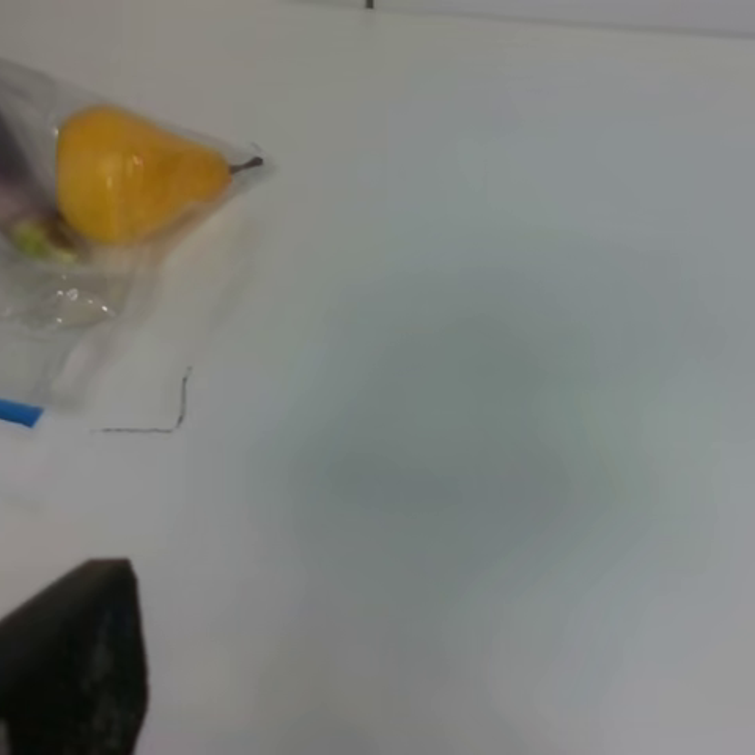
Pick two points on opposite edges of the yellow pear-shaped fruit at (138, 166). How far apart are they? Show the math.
True size: about 7.2 cm
Edges: (104, 245), (158, 124)
Size in pixels = sqrt((158 - 104)^2 + (245 - 124)^2) = 133 px
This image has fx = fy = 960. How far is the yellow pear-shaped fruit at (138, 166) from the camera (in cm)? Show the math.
Depth = focal length * true size / size in pixels = 960 * 7.2 / 133 = 52.0 cm
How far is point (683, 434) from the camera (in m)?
0.475
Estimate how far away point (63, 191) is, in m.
0.516
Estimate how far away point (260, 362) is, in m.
0.495
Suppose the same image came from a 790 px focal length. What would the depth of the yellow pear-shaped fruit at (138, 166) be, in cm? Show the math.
Depth = focal length * true size / size in pixels = 790 * 7.2 / 133 = 42.8 cm
